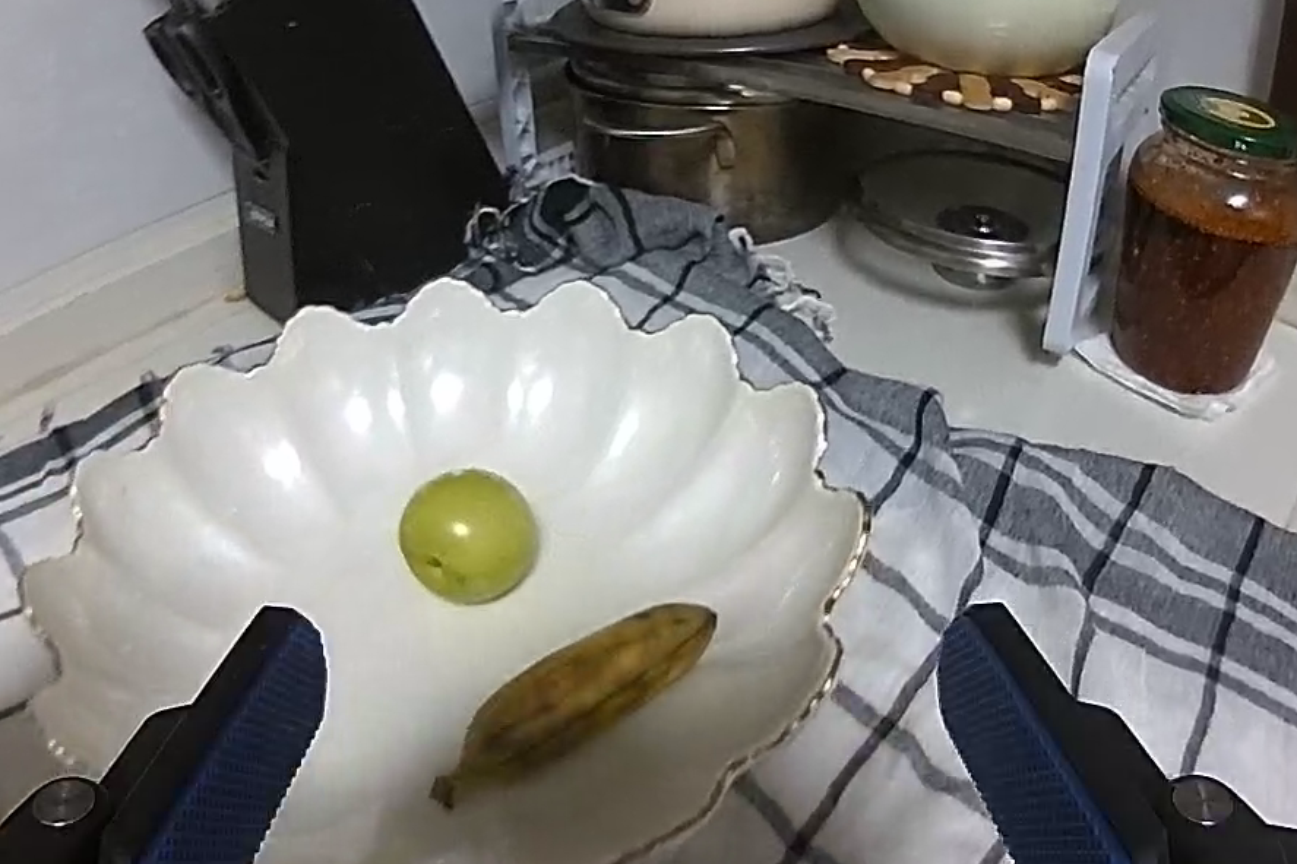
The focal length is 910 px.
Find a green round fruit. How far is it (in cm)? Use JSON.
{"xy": [470, 535], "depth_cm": 30.7}
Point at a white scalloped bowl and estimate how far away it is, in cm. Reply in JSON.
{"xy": [268, 487], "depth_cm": 36.0}
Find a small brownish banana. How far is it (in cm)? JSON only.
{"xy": [592, 705], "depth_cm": 26.0}
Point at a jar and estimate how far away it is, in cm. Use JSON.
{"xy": [1211, 237], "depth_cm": 36.0}
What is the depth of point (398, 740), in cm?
27.7
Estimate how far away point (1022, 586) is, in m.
0.318
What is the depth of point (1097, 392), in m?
0.424
